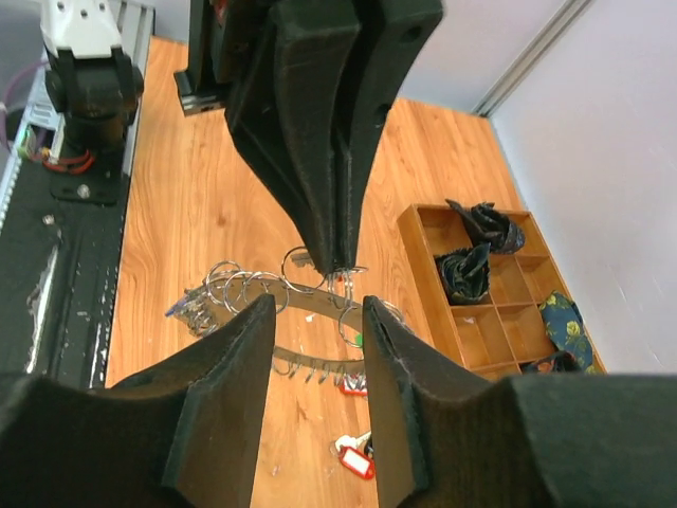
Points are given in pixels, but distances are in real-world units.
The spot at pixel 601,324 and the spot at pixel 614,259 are 11.0 centimeters apart.
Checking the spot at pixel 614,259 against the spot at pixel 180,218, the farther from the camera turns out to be the spot at pixel 614,259.
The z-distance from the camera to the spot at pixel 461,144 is 85.1 centimeters.
